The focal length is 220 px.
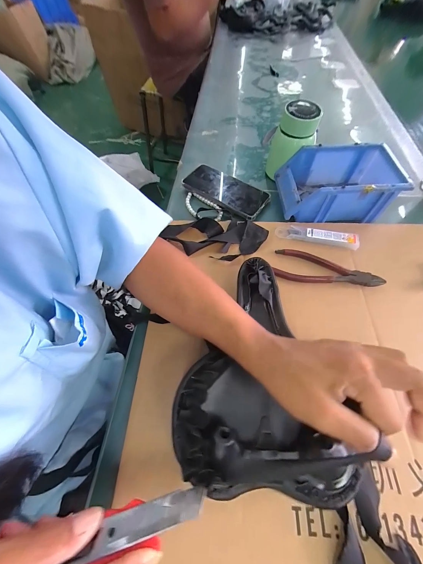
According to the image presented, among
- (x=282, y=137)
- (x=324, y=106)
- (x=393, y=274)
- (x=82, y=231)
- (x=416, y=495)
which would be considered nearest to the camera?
(x=82, y=231)

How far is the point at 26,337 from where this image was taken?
17.2 centimetres

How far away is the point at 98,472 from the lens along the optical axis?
232mm

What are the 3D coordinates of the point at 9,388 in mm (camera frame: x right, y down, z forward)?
(-146, 77, 159)

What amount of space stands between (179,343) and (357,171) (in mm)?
460

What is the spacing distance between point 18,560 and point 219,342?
7.23 inches

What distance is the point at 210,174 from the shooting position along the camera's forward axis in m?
0.441

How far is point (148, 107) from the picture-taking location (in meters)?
1.850

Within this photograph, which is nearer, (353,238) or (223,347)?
(223,347)

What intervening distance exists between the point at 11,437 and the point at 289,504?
0.813 feet

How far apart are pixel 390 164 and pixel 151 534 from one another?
60.4cm

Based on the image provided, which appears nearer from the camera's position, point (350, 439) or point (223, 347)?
point (350, 439)

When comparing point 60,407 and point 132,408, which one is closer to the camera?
point 60,407

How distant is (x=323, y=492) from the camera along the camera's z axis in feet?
0.582

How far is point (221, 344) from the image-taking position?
211 millimetres

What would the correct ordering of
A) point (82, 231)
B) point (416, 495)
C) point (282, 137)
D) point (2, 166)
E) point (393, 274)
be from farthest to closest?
point (282, 137)
point (393, 274)
point (416, 495)
point (82, 231)
point (2, 166)

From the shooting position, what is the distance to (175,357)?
0.925 ft

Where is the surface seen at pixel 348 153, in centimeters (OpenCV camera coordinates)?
(24.8, -23.2, 39.3)

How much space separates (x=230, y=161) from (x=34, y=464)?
0.568 m

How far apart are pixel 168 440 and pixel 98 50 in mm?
2851

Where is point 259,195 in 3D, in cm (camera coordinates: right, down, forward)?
(9.3, -16.6, 42.1)

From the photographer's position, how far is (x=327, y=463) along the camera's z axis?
0.149 metres

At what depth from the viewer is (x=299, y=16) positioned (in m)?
1.292
